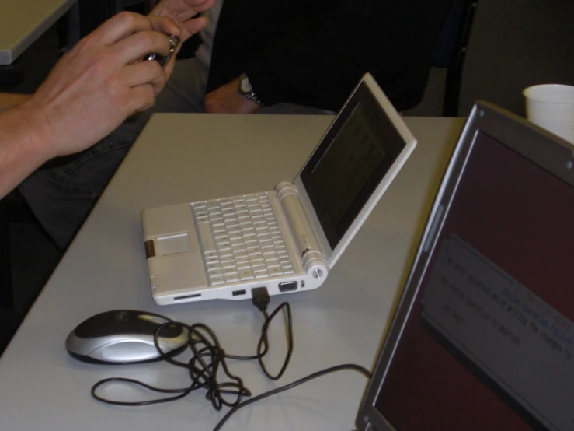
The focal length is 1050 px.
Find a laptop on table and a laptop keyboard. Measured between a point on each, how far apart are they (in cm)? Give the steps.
Laptop on table: at (281, 214), depth ~ 101.0 cm
Laptop keyboard: at (241, 239), depth ~ 97.8 cm
Difference in the image plane ~ 4.4 cm
Depth difference = 101.0 - 97.8 = 3.2 cm
Total distance = sqrt(difference in the image plane**2 + depth difference**2) = sqrt(4.4**2 + 3.2**2) = 5.4 cm
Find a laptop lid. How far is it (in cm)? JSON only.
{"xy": [353, 166], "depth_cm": 95.0}
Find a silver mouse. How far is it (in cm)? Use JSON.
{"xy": [123, 338], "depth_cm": 87.6}
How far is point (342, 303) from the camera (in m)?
0.953
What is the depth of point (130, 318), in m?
0.891
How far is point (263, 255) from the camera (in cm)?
95.9
